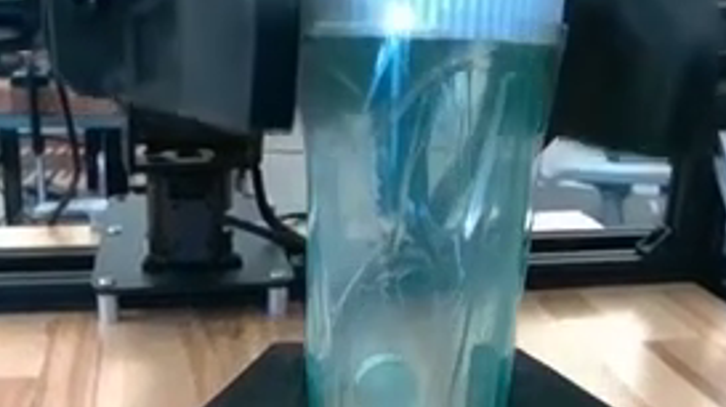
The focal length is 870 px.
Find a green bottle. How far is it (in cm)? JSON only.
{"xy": [402, 259], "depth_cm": 8.6}
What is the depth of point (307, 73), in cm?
8.8
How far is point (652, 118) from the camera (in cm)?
9.8
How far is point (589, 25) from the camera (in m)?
0.11
